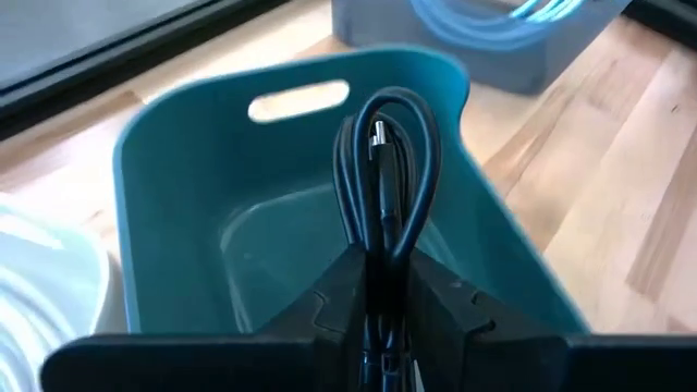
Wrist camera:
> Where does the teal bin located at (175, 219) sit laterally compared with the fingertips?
left 8 cm
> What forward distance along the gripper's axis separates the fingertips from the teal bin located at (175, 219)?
3 cm
